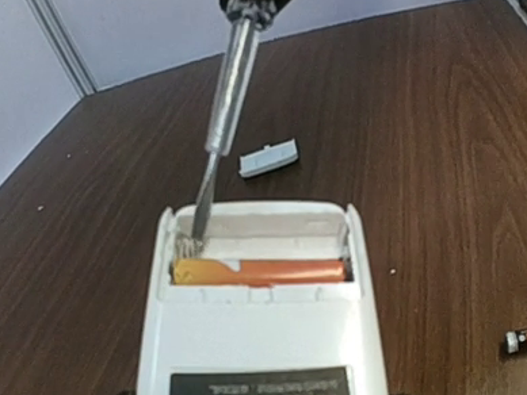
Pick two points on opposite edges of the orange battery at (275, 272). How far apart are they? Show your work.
True span ≈ 4.2 cm
Endpoints: (174, 272), (344, 273)
Span in the image = √((344 - 174)² + (273 - 272)²) = 170 px
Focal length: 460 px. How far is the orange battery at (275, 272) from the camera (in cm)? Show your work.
Depth = focal length · true span / span in the image = 460 · 4.2 / 170 = 11.4 cm
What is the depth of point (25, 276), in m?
0.376
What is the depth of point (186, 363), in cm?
9.0
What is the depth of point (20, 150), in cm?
67.9
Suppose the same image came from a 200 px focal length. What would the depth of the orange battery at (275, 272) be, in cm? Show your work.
Depth = focal length · true span / span in the image = 200 · 4.2 / 170 = 4.9 cm
